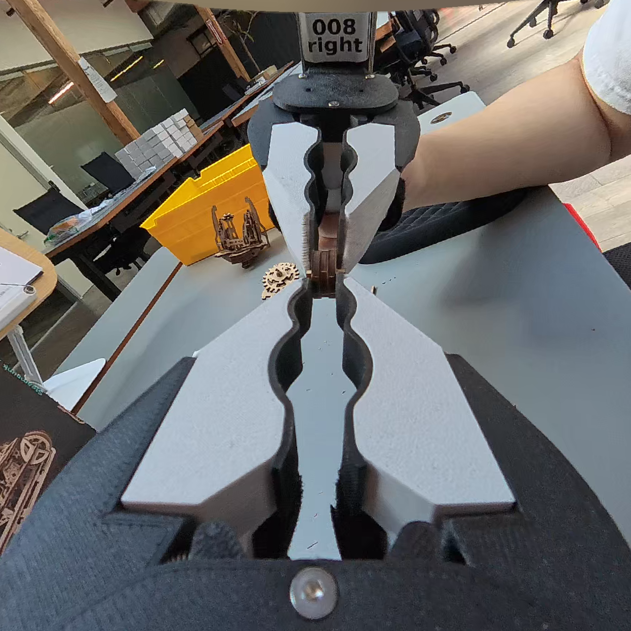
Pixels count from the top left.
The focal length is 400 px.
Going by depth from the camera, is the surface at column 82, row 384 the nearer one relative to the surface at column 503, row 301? No.
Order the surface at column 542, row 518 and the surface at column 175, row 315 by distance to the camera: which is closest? The surface at column 542, row 518.
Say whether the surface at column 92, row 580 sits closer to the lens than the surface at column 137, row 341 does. Yes.
